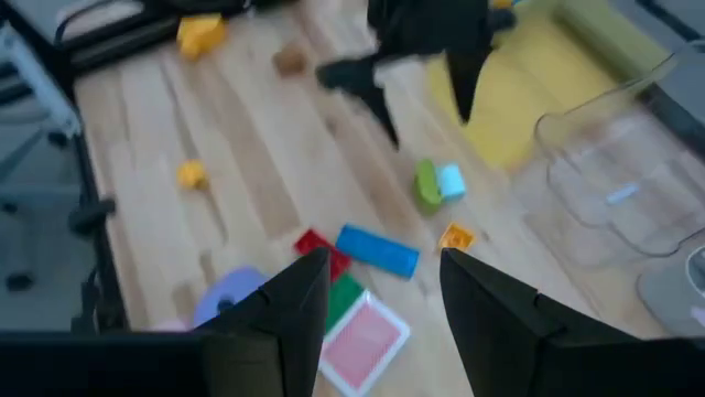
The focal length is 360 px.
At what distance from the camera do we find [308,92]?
1.763 feet

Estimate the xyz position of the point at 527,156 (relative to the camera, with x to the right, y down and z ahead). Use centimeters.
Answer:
(23.0, -5.8, 47.1)

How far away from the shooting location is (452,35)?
0.27m

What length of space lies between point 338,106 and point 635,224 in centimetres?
40.8

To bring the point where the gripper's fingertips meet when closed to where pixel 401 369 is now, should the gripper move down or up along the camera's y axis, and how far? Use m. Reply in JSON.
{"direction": "down", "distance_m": 0.162}

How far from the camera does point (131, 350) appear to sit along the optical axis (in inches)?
1.36

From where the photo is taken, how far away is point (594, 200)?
17.35 inches

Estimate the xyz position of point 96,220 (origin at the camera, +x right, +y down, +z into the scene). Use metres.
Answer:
(-0.336, 0.027, 0.464)

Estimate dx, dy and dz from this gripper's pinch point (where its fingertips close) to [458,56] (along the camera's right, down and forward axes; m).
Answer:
(0.085, -0.148, 0.214)

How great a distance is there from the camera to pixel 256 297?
7.1 cm

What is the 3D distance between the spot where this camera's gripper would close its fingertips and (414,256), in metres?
0.32

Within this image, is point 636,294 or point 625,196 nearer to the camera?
point 636,294

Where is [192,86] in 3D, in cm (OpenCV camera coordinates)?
(-25.1, -17.6, 55.6)

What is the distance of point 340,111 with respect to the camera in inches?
20.41

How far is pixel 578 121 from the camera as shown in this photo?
1.521ft

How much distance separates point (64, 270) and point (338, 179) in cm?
137.9

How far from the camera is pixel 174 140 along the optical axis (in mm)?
515

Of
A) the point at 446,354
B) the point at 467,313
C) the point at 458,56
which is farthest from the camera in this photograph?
the point at 446,354

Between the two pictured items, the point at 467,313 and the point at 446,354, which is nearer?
the point at 467,313

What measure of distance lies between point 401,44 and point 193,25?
16.96 inches

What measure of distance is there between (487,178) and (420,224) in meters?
0.11

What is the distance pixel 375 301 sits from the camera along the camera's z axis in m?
0.39

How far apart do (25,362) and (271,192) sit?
0.44m

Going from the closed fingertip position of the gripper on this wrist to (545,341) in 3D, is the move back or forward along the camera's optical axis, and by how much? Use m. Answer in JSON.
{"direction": "back", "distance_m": 0.052}

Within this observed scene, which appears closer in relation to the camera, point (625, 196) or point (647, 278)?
point (647, 278)

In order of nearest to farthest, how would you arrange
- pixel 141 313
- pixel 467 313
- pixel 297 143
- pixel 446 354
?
pixel 467 313
pixel 446 354
pixel 141 313
pixel 297 143

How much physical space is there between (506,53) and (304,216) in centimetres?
39.3
